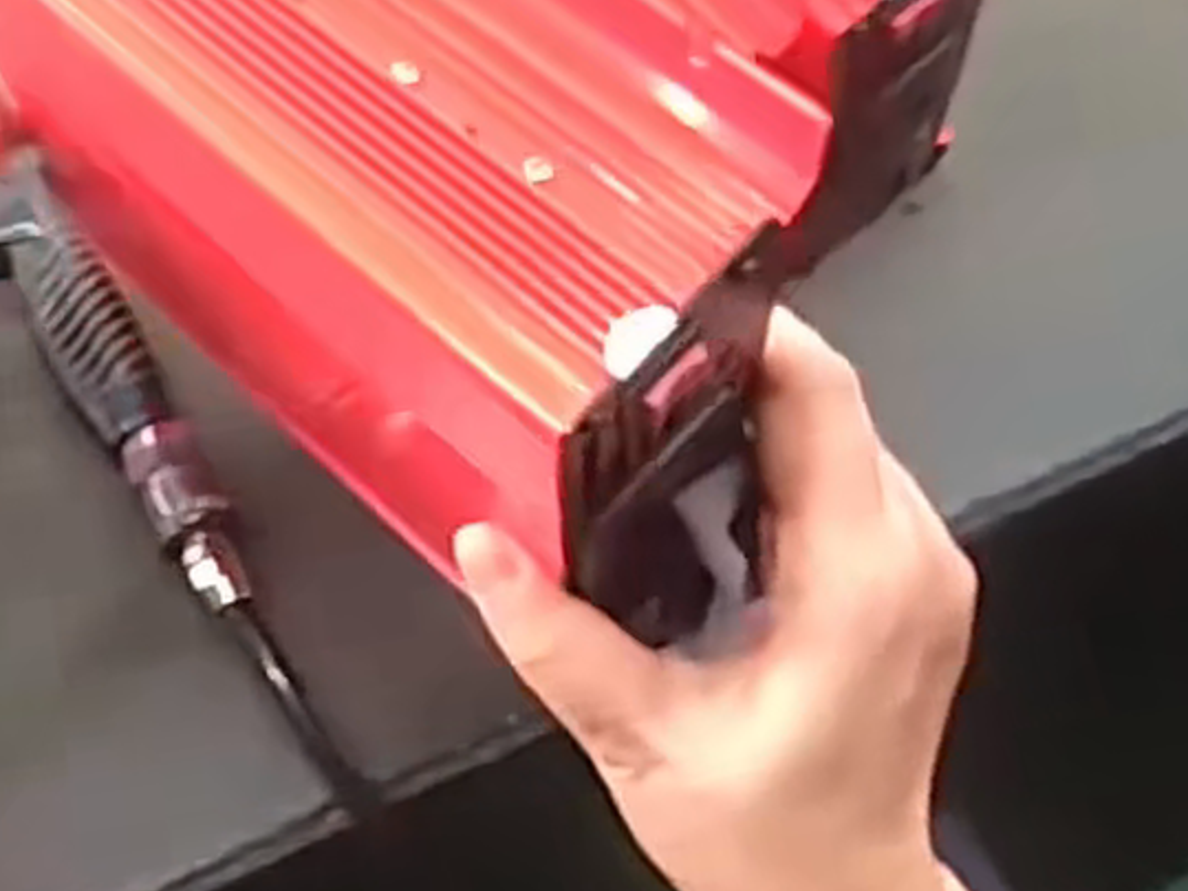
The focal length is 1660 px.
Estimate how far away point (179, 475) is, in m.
0.463
